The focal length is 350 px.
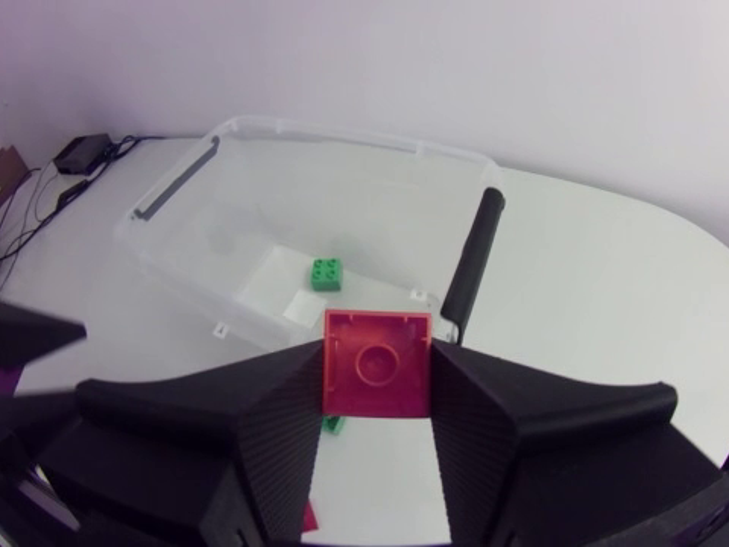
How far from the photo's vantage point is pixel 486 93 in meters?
0.427

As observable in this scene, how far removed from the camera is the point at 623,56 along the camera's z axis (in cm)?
29.3

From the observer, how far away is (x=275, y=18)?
41.4cm

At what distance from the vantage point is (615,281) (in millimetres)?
357

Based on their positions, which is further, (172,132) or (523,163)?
(172,132)

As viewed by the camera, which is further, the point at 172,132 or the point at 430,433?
the point at 172,132

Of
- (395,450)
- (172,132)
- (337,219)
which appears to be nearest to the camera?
(395,450)

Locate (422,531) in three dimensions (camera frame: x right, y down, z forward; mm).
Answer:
(48, 227, 239)

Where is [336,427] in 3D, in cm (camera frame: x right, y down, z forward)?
(-2.6, 13.9, 28.9)

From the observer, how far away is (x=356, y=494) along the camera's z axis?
26.5 centimetres

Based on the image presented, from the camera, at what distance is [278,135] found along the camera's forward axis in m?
0.306

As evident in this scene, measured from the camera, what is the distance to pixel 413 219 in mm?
312

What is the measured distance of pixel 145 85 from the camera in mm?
573

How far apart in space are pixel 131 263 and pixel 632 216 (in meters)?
0.793

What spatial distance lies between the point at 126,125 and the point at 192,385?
963mm

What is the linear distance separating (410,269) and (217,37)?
51.3 cm

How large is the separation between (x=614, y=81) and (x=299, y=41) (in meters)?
0.471
